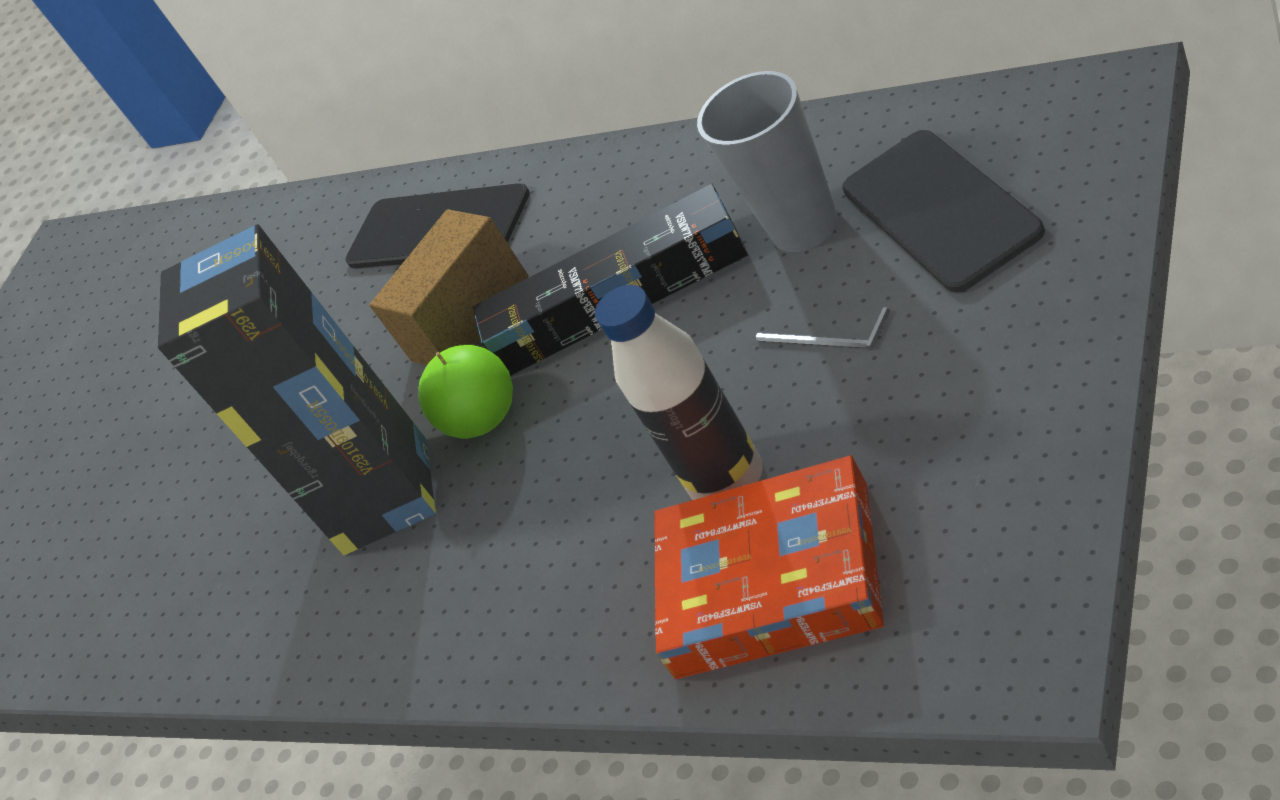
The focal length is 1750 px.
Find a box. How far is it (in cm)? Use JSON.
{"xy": [294, 390], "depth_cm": 103.7}
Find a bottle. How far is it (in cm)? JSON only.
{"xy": [676, 396], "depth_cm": 96.1}
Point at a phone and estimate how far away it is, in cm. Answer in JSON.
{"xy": [943, 210], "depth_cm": 110.2}
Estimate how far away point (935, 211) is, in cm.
110.4
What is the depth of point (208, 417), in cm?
129.8
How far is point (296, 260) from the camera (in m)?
1.387
